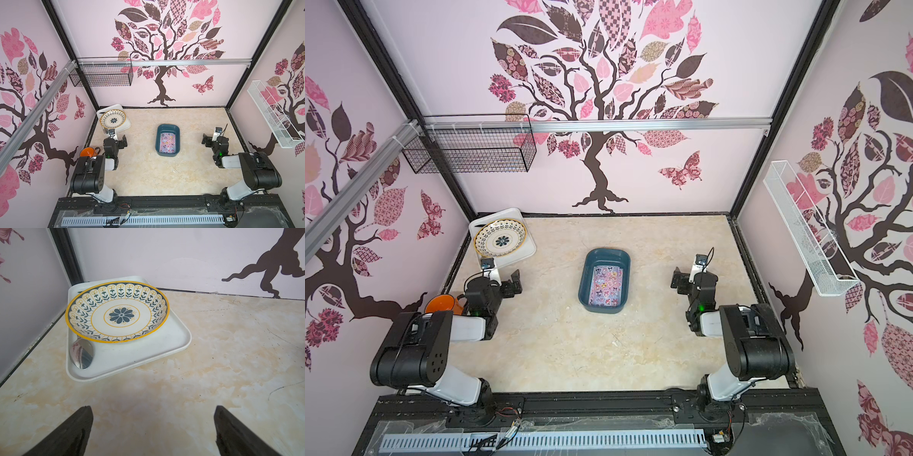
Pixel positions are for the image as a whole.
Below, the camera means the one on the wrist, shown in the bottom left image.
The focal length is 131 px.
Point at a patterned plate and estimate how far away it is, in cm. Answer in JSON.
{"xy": [117, 313], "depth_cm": 28.9}
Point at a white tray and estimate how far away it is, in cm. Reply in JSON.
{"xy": [143, 349], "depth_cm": 23.4}
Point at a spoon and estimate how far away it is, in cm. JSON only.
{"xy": [82, 354], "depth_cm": 21.8}
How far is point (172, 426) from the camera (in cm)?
16.1
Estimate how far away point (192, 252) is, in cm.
36.8
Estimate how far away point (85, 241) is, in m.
0.377
